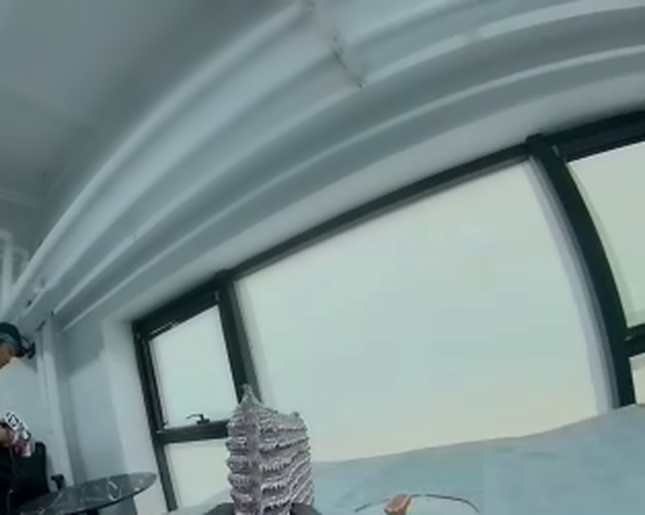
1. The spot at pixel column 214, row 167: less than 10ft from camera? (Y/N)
Y
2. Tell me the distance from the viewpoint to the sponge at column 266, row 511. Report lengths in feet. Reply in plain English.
Relative to the camera, the sponge at column 266, row 511 sits at a depth of 0.2ft.
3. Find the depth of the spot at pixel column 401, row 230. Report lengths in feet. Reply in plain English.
The spot at pixel column 401, row 230 appears at a camera distance of 5.0ft.
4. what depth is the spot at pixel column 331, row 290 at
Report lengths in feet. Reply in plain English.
The spot at pixel column 331, row 290 appears at a camera distance of 5.2ft.
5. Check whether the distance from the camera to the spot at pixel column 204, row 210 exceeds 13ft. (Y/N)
N
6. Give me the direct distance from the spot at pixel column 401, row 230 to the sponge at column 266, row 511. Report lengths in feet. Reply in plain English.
Measured in 3D, the distance from the spot at pixel column 401, row 230 to the sponge at column 266, row 511 is 5.0ft.
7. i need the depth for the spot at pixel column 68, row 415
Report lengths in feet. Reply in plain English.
The spot at pixel column 68, row 415 lies at roughly 5.8ft from the camera.
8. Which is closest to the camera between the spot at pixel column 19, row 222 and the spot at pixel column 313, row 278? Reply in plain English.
Of the spot at pixel column 19, row 222 and the spot at pixel column 313, row 278, the camera is closer to the spot at pixel column 313, row 278.
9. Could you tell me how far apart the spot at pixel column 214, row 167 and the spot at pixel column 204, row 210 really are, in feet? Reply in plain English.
The spot at pixel column 204, row 210 lies at a distance from the spot at pixel column 214, row 167 of about 1.1ft.
